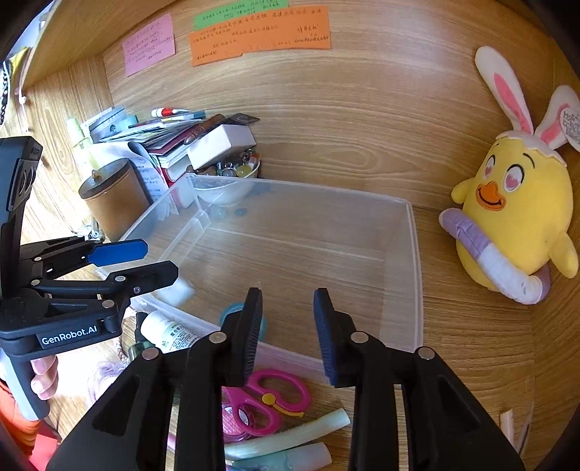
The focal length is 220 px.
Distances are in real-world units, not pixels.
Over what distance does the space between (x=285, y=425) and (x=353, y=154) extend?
1.037 ft

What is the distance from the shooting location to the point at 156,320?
151 mm

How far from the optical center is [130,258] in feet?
0.530

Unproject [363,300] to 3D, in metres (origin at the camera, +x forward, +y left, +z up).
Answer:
(0.203, -0.075, -0.058)

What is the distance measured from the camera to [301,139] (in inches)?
11.56

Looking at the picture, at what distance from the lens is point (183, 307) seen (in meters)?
0.212

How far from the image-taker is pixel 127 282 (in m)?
0.105

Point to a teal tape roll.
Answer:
[227, 311]

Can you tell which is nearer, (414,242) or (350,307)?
(414,242)

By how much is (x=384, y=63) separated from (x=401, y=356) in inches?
11.20

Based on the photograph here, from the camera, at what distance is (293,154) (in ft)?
1.030

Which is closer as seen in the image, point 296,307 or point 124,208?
point 296,307

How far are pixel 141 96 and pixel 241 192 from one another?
33.0 cm

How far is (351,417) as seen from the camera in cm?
12.9

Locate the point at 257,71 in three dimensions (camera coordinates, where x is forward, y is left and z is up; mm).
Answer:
(238, 38, 229)

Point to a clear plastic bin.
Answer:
(413, 260)

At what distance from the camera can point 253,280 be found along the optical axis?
23.1 centimetres

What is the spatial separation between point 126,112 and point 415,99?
532mm

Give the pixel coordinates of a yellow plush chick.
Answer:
(514, 214)

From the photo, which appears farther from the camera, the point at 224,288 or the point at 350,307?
the point at 224,288
